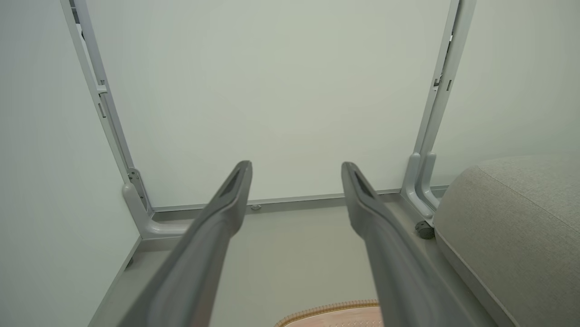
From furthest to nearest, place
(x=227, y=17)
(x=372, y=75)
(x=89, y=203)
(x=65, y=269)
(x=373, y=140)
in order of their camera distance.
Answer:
1. (x=373, y=140)
2. (x=372, y=75)
3. (x=227, y=17)
4. (x=89, y=203)
5. (x=65, y=269)

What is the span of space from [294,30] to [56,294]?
0.721 m

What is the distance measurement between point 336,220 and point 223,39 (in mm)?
662

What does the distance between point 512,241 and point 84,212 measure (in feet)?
2.747

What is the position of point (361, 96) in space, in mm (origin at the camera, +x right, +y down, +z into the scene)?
(212, -183, 663)

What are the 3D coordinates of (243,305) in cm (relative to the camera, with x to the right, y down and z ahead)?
(-11.5, 36.2, 53.3)

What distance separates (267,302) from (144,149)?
53.5 centimetres

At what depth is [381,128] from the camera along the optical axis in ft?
2.365

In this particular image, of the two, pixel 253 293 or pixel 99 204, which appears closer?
pixel 99 204

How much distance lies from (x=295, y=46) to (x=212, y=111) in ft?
0.934

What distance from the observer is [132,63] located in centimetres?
53.3

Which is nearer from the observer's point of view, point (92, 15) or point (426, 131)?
point (92, 15)

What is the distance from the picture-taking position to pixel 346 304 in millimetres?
399

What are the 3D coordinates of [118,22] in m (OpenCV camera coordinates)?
(-0.396, -0.312, 0.490)

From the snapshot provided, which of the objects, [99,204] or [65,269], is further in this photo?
[99,204]

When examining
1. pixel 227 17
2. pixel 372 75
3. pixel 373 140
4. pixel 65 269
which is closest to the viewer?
pixel 65 269

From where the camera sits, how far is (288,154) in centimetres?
71.2

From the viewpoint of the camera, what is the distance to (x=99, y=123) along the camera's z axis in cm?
46.9

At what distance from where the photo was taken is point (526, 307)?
371 millimetres

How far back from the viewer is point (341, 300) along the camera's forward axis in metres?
0.545

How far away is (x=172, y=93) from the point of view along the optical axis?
580 mm

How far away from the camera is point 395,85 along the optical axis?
663 millimetres

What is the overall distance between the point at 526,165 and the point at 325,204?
0.580 metres
